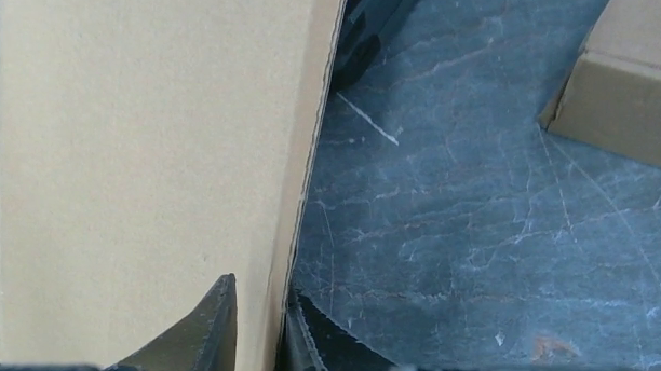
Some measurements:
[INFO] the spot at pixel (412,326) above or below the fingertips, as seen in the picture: Below.
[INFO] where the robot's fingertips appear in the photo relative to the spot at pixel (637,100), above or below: Below.
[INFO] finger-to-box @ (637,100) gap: 186 mm.
